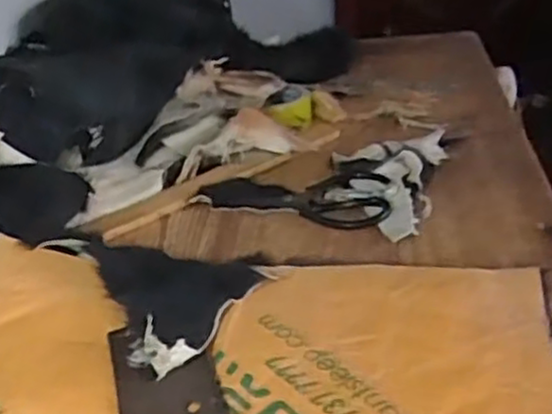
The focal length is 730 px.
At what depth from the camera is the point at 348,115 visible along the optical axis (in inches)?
47.23

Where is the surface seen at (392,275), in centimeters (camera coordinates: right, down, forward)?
(12.2, 7.2, 77.0)

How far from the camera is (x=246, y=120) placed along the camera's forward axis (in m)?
1.034

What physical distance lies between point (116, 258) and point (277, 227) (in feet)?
0.727

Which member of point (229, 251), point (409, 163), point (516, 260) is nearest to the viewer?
point (516, 260)

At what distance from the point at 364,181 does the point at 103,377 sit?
17.30 inches

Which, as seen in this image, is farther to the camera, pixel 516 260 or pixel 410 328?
pixel 516 260

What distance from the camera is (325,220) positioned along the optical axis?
3.045 ft

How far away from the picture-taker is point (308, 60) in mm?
1433

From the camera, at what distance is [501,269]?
2.509 feet

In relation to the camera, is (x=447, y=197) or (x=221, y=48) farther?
(x=221, y=48)

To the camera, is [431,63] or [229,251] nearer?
[229,251]

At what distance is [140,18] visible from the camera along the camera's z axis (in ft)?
3.884

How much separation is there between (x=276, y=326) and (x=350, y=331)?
72 mm

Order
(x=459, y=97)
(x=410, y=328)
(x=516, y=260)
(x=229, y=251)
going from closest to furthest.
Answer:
(x=410, y=328) < (x=516, y=260) < (x=229, y=251) < (x=459, y=97)

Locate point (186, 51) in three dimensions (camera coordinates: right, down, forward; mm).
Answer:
(-156, -272, 1270)

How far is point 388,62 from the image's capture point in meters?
1.370

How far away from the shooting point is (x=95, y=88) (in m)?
1.023

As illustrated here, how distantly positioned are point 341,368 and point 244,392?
0.294 ft

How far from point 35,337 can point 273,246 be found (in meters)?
0.299

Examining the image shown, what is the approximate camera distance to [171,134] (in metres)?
1.045

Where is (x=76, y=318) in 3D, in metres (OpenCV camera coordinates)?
(-0.212, 0.118, 0.766)

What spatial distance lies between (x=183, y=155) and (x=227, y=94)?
6.12 inches
